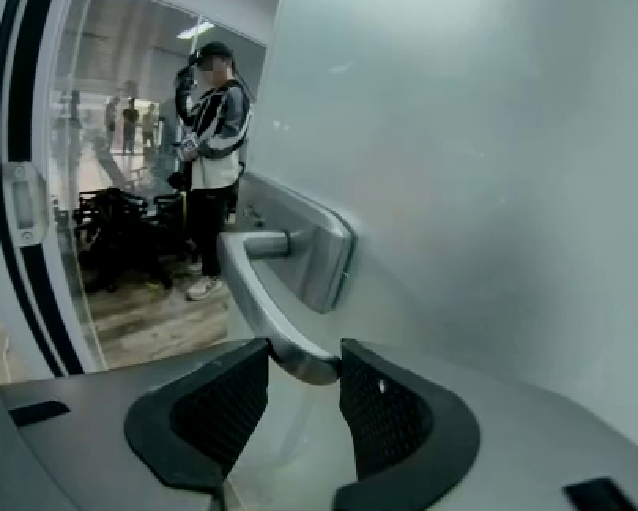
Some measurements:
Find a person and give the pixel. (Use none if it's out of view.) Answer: (210,158)
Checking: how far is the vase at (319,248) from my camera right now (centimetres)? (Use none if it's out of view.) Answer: none
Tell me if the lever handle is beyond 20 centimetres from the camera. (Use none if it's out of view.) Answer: no
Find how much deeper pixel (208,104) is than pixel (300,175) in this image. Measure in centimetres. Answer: approximately 85.0 centimetres
